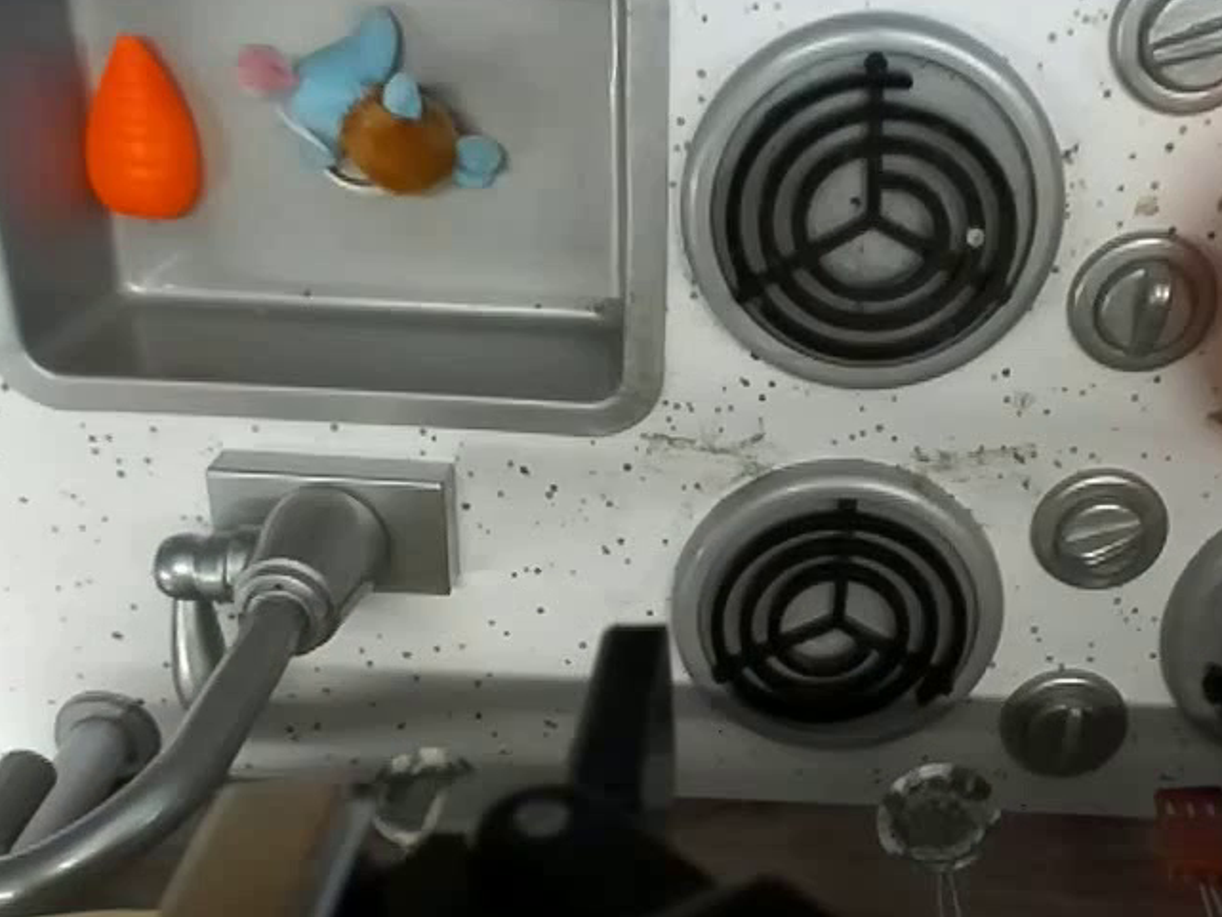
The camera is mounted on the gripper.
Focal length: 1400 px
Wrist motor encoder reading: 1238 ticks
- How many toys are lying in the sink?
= There are two toys lying in the sink.
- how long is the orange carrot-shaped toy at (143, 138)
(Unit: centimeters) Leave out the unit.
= 6.8
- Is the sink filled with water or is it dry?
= The sink appears to contain no standing water.
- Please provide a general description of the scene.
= The photo shows a toy-like kitchen surface with a grey metallic sink, a silver faucet and black coiled burners beside round metallic knobs. An orange carrot-shaped object and a blue and brown plush toy lie in the sink. The white countertop is covered in dark specks, and part of a dark gripper appears at the bottom.
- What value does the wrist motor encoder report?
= The wrist motor encoder reports 1238 ticks.
